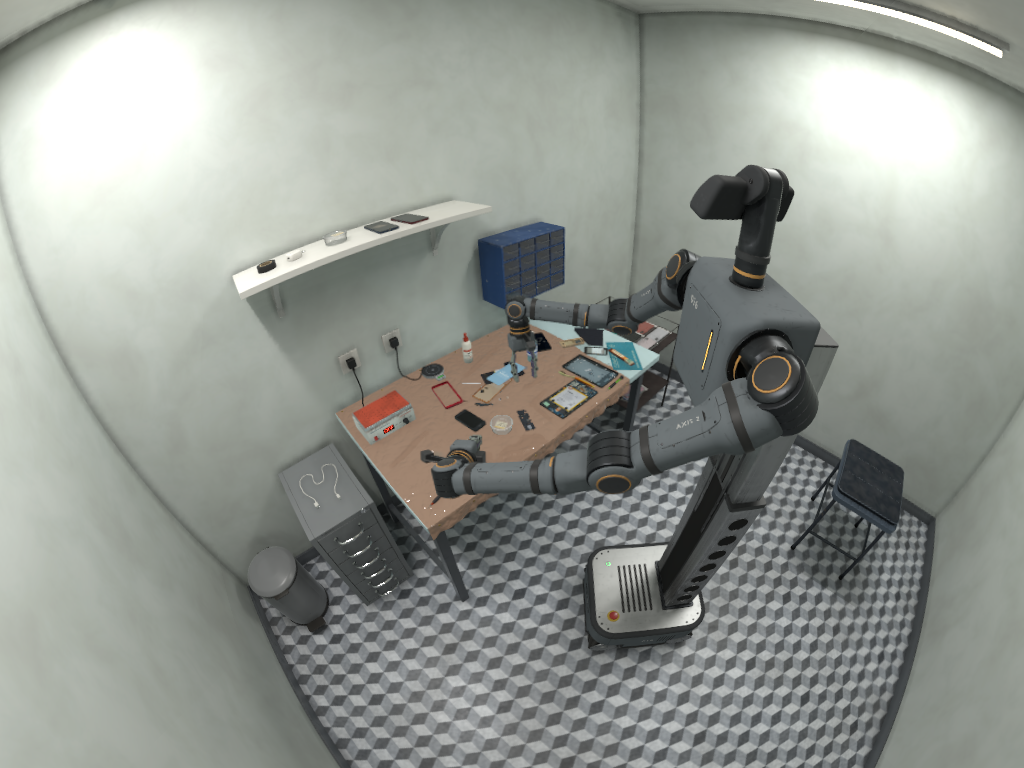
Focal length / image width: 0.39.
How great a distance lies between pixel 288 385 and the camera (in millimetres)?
1333

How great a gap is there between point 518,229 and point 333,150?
0.927m

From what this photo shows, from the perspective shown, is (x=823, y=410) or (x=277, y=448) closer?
(x=277, y=448)

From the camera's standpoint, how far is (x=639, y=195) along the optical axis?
229.8cm

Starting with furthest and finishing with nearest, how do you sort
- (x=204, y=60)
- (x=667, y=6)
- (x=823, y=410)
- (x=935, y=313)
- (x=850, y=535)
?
(x=823, y=410) → (x=850, y=535) → (x=667, y=6) → (x=935, y=313) → (x=204, y=60)

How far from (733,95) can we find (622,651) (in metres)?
2.777

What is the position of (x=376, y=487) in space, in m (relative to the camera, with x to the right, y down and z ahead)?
(-0.685, 0.523, 1.878)

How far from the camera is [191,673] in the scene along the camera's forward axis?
0.604 metres

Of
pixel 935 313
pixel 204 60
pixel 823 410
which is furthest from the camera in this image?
pixel 823 410

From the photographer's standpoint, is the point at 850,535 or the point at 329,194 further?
the point at 850,535

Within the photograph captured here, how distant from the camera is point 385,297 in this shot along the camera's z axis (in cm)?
147.7

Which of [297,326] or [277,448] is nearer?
[297,326]

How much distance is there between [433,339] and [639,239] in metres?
1.618

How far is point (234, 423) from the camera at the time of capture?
1221mm

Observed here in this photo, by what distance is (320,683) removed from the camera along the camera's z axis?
4.038ft

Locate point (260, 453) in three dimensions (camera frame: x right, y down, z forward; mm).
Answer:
(-1003, 277, 1346)

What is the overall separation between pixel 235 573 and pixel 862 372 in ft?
11.392

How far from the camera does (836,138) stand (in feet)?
3.981

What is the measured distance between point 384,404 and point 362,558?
635 millimetres

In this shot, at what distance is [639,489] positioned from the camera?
80.24 inches

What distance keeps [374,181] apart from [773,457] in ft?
4.828

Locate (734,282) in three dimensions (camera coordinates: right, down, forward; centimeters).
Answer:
(38.8, -17.7, 60.1)

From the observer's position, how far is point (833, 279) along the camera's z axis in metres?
1.588
